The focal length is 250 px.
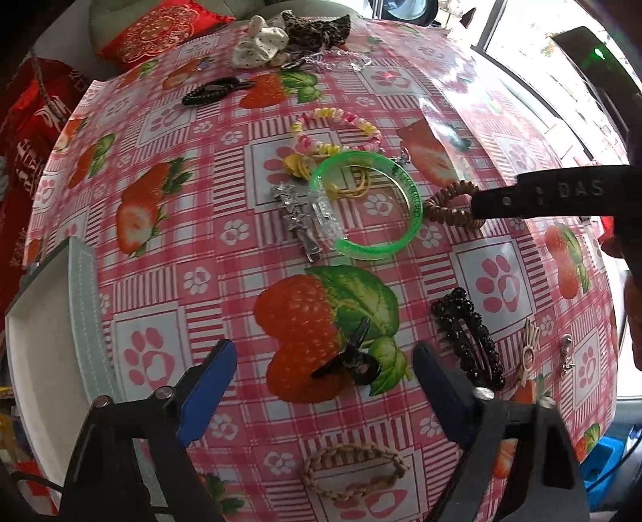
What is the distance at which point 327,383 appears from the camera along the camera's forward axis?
133mm

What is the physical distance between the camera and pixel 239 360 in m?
0.14

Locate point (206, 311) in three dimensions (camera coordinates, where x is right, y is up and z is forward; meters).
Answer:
(-0.074, -0.023, 0.142)

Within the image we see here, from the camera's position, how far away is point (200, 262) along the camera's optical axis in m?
0.15

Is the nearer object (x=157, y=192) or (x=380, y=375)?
(x=380, y=375)

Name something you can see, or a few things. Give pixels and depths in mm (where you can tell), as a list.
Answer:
- silver glitter hair clip [297,217]: 153 mm
- yellow elastic band [355,192]
- pink strawberry-and-paw-print plastic tablecloth [168,225]: 157 mm
- small silver charm [567,353]
- cream cut-out hair clip [529,353]: 134 mm

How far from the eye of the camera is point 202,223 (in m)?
0.16

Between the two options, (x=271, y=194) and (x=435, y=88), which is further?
(x=435, y=88)

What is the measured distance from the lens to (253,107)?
193 millimetres

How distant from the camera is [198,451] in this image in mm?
117

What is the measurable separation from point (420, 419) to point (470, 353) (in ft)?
0.17

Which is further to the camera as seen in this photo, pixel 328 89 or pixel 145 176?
pixel 328 89

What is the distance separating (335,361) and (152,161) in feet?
0.77

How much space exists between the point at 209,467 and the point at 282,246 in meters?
0.16

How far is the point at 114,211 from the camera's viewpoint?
0.16 meters

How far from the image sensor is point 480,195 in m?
0.13

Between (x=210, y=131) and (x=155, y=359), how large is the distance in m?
0.20

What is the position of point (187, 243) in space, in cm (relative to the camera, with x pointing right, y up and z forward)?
(-9.5, 2.2, 15.4)
